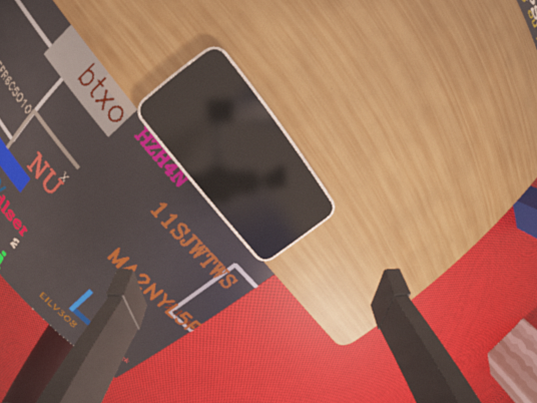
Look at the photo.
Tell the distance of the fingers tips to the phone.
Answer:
The separation between the fingertips and the phone measures 0.117 m.
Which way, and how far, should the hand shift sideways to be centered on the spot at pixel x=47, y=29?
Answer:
The left/right gap between the gripper fingers and the spot at pixel x=47, y=29 measures 0.166 m left.
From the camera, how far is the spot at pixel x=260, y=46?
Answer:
Seen from the camera, the spot at pixel x=260, y=46 lies at a depth of 0.194 m.
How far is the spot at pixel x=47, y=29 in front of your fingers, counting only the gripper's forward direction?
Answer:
The along-axis distance from the fingertips to the spot at pixel x=47, y=29 works out to 0.136 m.
